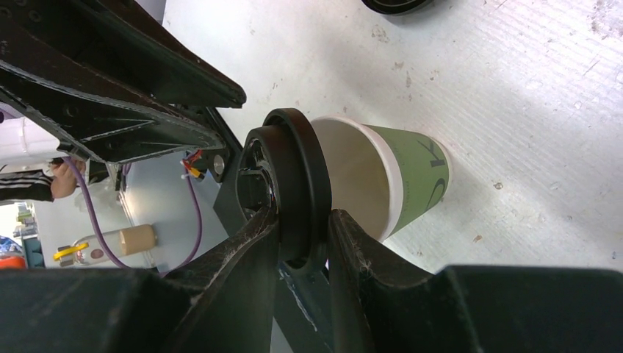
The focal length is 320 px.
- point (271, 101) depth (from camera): 0.401 meters
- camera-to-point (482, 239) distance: 0.237 meters
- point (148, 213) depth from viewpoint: 0.813 meters
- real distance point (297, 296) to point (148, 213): 0.574 meters
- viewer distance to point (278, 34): 0.377 meters
